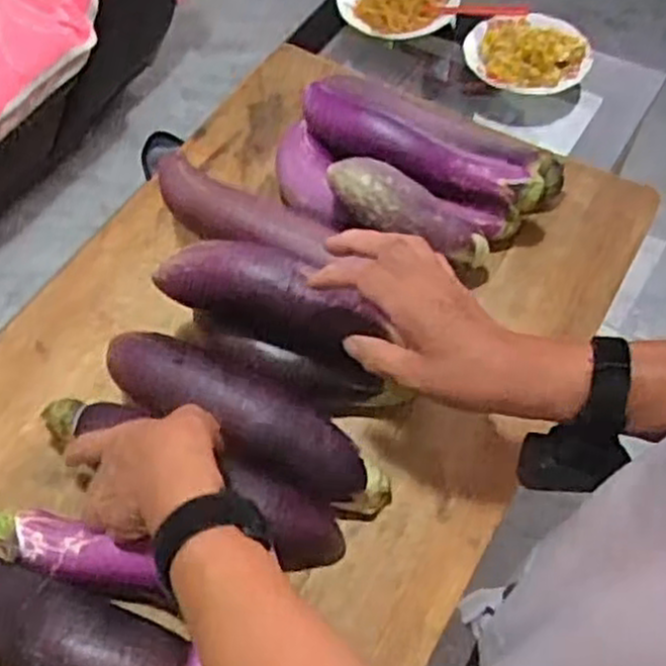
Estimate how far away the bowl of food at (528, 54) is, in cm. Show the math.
Endpoints: (463, 54), (592, 54)
Real size ~ 21.0 cm
Size in pixels = 592 - 463 = 129 px
Focal length ~ 790 px
Depth = focal length * real size / size in pixels = 790 * 21.0 / 129 = 128.6 cm
